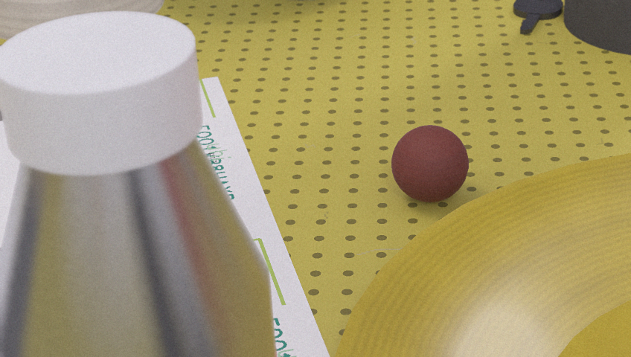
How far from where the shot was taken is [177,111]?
7.21 inches

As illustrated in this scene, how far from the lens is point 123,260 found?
7.31 inches

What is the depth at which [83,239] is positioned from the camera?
7.28 inches

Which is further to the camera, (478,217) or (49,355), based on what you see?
(478,217)

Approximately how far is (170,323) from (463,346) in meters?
0.16

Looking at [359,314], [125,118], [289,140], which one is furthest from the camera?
[289,140]

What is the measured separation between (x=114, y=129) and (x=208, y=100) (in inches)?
12.61

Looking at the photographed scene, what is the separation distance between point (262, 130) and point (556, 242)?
0.459ft

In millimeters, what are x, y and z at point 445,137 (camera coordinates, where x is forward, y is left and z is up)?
(409, -42, 13)

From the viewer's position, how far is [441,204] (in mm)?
419

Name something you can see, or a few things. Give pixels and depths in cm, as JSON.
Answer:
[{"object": "key", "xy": [536, 12], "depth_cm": 55.1}]

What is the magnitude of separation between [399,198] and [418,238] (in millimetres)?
60

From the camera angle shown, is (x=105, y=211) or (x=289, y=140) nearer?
(x=105, y=211)

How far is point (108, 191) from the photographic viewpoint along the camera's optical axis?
0.603ft

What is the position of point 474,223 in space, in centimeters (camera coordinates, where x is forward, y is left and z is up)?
(37.4, -4.7, -1.3)

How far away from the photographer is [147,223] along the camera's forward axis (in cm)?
18.6

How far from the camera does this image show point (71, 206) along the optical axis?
0.606 ft

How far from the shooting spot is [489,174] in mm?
435
